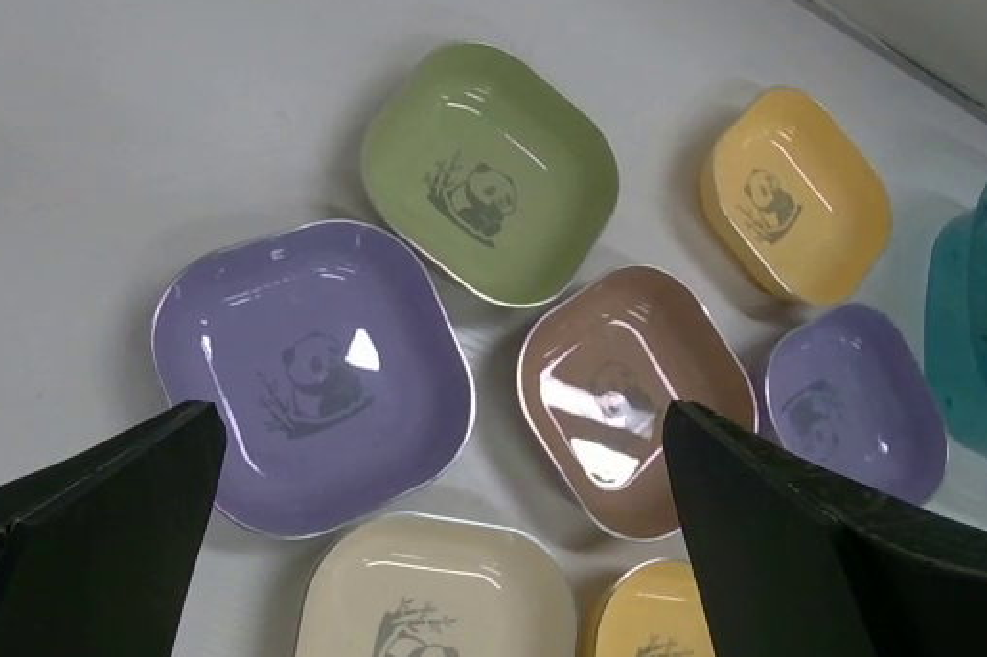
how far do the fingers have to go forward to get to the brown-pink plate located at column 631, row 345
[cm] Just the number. 21
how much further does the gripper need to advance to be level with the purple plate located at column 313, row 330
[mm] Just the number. 171
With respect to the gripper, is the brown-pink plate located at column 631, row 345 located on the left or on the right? right
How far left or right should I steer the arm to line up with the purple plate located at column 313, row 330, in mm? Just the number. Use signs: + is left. +76
